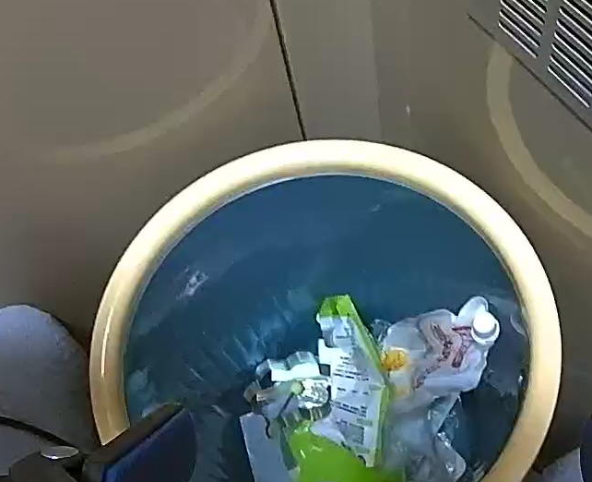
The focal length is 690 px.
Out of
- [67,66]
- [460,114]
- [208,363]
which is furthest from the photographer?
[208,363]

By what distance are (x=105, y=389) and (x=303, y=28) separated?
0.887 ft

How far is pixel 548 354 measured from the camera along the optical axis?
385mm

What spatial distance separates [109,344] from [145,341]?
0.127 ft

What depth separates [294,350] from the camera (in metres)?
0.667

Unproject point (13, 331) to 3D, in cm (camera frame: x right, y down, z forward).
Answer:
(-20.4, 6.2, 46.4)

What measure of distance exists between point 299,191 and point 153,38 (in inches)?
6.25

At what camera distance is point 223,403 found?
609mm

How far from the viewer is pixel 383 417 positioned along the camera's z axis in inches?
21.38

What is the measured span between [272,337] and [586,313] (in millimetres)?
303

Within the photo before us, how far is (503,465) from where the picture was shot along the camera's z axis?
360 mm

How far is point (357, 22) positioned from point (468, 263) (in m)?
0.190

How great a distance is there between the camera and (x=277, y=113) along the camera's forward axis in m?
0.510

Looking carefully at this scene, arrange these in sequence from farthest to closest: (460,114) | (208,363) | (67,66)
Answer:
(208,363) → (460,114) → (67,66)

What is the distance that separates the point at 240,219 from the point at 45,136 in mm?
158

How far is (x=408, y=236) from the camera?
0.511m

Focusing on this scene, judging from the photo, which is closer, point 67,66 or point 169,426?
point 169,426

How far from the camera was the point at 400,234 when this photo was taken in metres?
0.512

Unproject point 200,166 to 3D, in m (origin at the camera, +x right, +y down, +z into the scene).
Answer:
(-0.071, -0.055, 0.510)

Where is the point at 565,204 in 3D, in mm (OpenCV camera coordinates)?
(155, -22, 377)

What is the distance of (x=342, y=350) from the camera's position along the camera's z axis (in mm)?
583

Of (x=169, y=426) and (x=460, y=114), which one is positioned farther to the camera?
(x=460, y=114)
